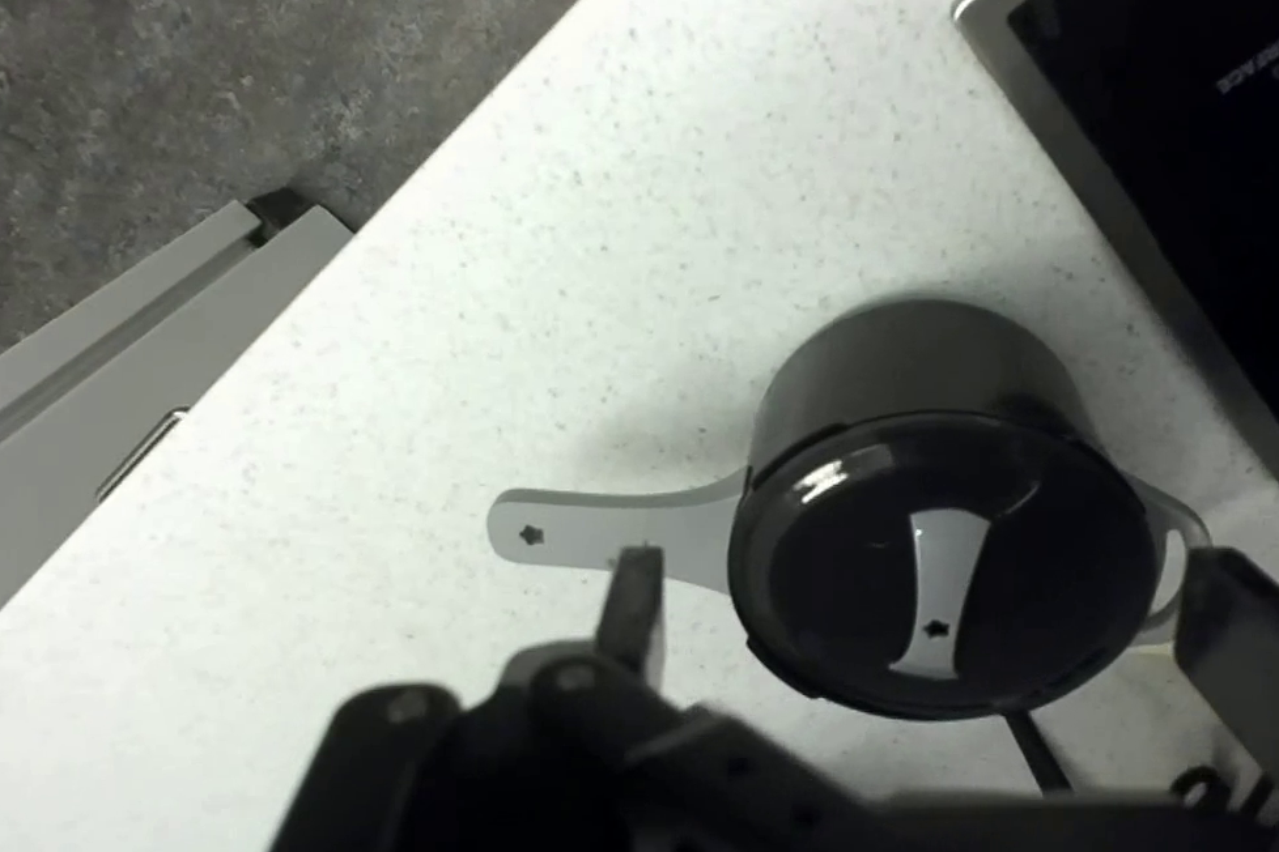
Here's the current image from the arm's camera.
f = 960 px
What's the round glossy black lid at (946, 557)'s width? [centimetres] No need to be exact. Side to side, the width of the round glossy black lid at (946, 557) is about 11 centimetres.
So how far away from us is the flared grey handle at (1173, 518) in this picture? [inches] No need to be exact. From where the picture was taken, the flared grey handle at (1173, 518) is about 10 inches away.
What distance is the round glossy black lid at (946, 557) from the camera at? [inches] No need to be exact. From where the picture was taken, the round glossy black lid at (946, 557) is about 9 inches away.
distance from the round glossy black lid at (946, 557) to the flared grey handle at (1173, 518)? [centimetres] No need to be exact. In the real scene, the round glossy black lid at (946, 557) and the flared grey handle at (1173, 518) are separated by 7 centimetres, point to point.
